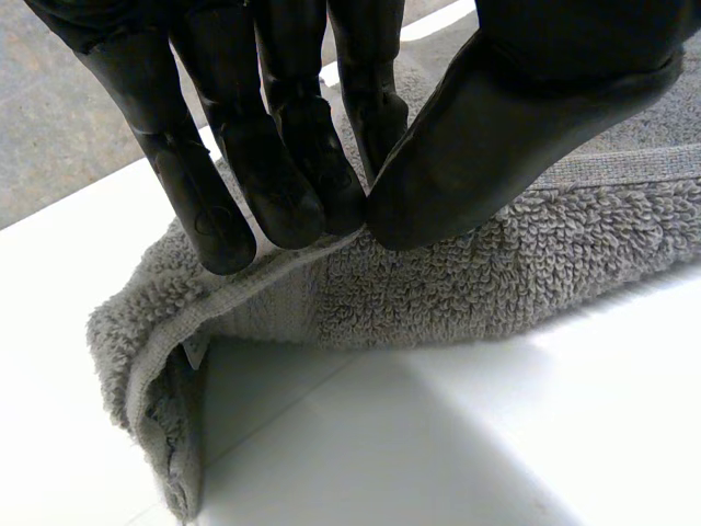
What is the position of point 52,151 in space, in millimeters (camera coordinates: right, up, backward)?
(-364, 140, -517)

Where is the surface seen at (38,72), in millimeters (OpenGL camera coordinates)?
(-357, 221, -486)

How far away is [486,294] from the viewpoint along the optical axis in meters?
0.20

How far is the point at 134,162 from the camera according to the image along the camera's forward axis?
0.56 m

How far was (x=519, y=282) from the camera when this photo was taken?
0.20m

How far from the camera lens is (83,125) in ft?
1.72

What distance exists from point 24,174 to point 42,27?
16.7 centimetres

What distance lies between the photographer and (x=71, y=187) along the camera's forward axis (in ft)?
1.77

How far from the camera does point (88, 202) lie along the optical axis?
49.7 cm

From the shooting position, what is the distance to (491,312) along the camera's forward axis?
20.5 centimetres

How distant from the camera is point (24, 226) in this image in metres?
0.50

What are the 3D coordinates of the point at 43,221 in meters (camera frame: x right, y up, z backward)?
(-0.354, 0.051, -0.490)

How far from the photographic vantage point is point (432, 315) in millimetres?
207
